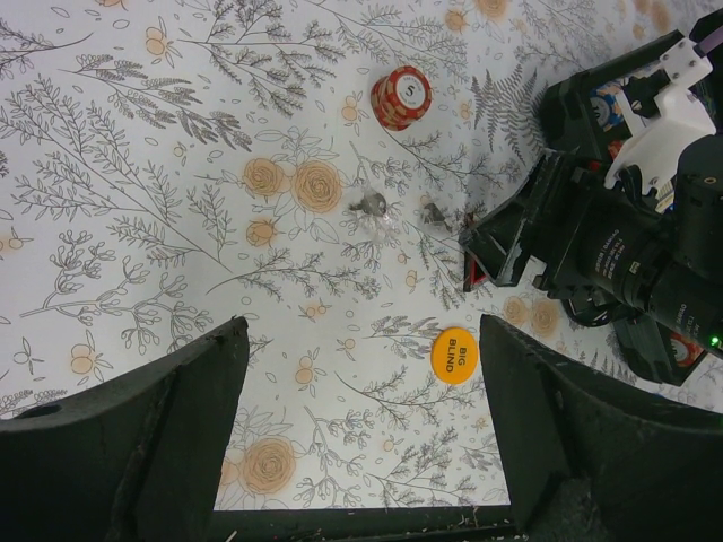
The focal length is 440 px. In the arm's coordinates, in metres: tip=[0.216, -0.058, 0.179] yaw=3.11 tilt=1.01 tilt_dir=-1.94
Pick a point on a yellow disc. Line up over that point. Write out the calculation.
Yellow disc: pixel (455, 355)
Going straight down, the gripper lands at: (247, 314)
Error right in the picture ≈ 0.177 m
Error up in the picture ≈ -0.038 m
Picture right, in the arm's axes = (cos(yaw), sin(yaw)) = (cos(3.11), sin(3.11)) = (-1.000, 0.032)
Picture up, in the arm's axes = (-sin(yaw), cos(yaw)) = (-0.032, -1.000)
Move = error right × picture right + error up × picture up = 0.177 × (-1.000, 0.032) + (-0.038) × (-0.032, -1.000) = (-0.176, 0.044) m
New position = tip + move = (0.216, -0.058) + (-0.176, 0.044) = (0.040, -0.014) m
Distance to move = √((-0.176)² + 0.044²) = 0.181 m
Lined up to begin with (within 0.02 m)? 0.181 ≥ 0.02, so no
